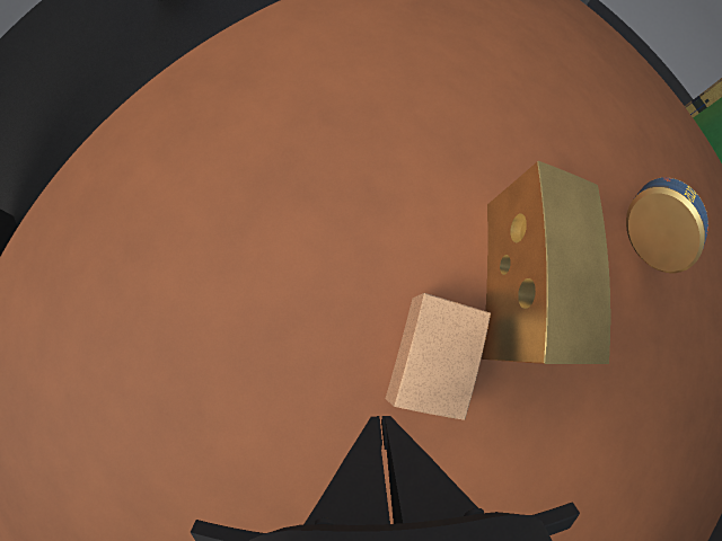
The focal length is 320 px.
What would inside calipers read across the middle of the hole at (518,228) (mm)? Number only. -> 17
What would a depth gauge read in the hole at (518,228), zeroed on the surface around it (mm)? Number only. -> 8
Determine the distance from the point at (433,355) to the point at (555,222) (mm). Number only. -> 96
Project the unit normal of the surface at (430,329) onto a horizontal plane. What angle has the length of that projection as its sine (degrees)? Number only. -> 0
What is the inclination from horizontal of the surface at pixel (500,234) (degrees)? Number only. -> 90
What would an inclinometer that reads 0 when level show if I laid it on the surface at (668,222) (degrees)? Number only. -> 90
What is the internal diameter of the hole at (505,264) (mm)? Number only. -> 12
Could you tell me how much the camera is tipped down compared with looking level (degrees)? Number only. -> 76
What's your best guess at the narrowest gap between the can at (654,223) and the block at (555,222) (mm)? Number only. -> 102
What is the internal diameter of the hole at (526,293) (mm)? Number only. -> 16
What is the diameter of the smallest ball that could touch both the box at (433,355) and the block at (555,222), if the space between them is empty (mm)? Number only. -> 9
